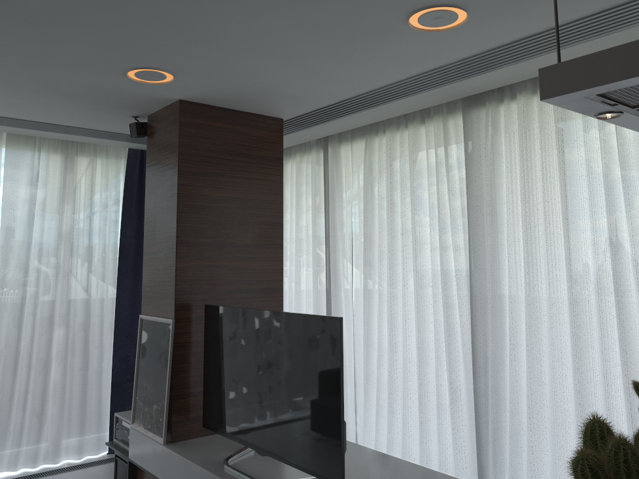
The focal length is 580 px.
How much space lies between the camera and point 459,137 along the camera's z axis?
3.71 meters

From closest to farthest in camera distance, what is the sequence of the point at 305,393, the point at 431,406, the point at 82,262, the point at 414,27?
the point at 414,27, the point at 305,393, the point at 431,406, the point at 82,262

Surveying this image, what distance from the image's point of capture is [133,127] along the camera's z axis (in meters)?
3.92

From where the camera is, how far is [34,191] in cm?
450

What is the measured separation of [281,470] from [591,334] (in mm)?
1730

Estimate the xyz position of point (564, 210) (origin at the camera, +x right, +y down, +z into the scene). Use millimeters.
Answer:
(1306, -155, 3087)

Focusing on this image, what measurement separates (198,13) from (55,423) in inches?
143

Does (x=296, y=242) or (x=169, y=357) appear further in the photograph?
(x=296, y=242)

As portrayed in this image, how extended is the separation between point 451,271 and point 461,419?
908mm

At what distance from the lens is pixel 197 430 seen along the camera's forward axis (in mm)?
3537

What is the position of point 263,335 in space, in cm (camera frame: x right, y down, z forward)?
(-28, 49, 299)

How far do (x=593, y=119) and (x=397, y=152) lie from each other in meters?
1.44

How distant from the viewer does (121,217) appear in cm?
496

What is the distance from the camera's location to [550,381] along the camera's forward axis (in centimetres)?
320

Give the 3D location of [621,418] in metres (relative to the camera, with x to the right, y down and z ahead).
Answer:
(1.49, 0.88, 2.94)

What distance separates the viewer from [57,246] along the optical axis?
4.61 metres

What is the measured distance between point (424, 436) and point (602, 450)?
102 inches

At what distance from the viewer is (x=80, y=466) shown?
4566mm

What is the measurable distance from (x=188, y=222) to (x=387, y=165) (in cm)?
151

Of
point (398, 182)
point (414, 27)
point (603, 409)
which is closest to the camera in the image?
point (414, 27)

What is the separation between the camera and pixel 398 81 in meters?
3.23

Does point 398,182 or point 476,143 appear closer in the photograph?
point 476,143

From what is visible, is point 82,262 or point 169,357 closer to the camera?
point 169,357
